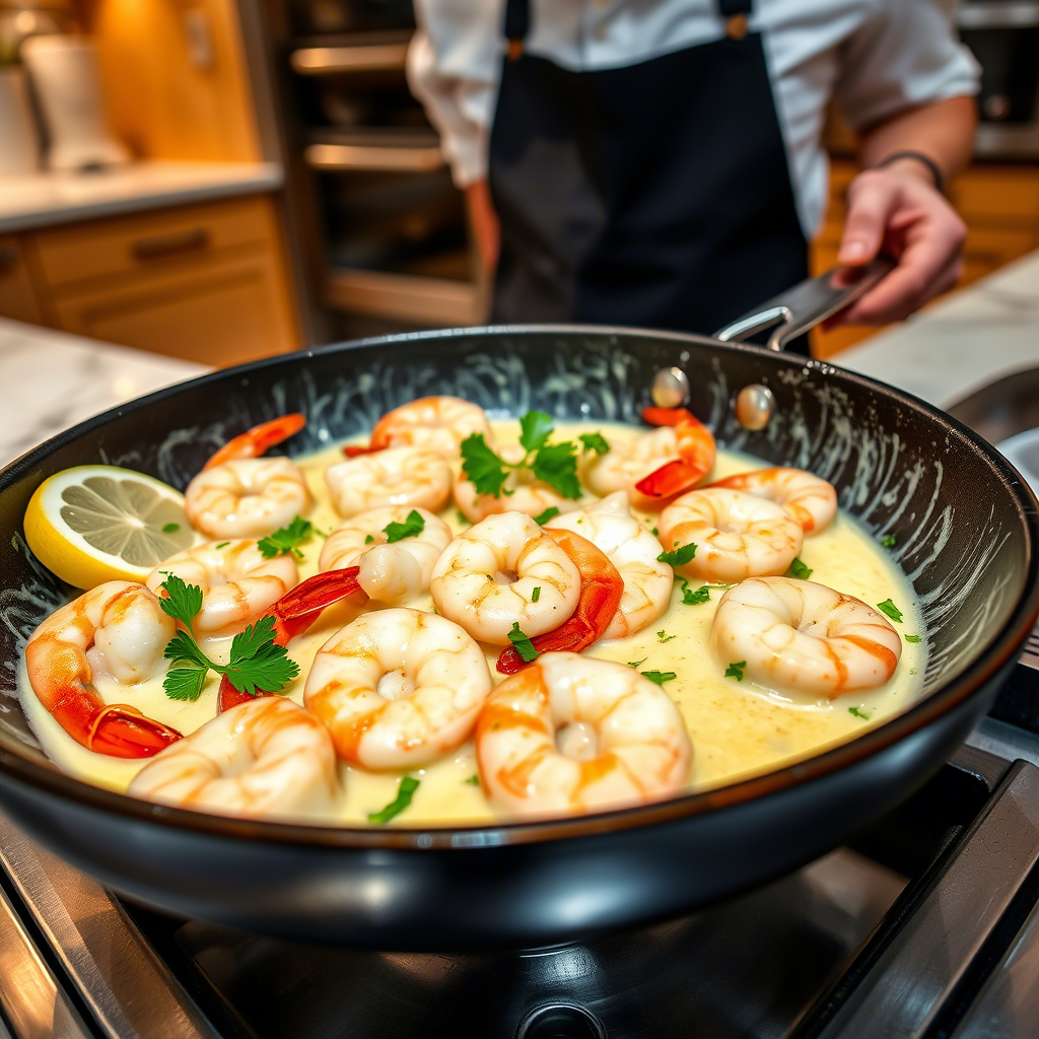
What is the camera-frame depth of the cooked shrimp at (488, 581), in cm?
34.2
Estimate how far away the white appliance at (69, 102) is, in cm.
148.0
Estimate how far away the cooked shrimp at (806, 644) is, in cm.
33.0
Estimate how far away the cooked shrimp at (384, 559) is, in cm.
37.7
